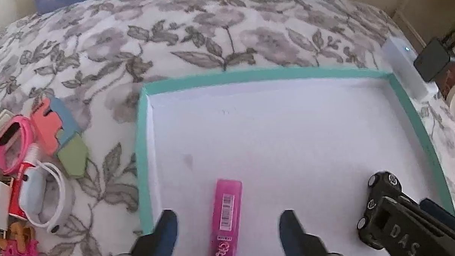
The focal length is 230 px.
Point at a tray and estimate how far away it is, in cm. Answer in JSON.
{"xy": [143, 161], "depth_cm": 16.2}
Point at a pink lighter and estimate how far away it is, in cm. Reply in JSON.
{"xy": [225, 233], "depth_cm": 15.8}
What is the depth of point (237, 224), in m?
0.162
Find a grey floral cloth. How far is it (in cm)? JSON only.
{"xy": [228, 21], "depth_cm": 27.8}
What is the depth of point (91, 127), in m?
0.199
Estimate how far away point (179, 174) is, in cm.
18.5
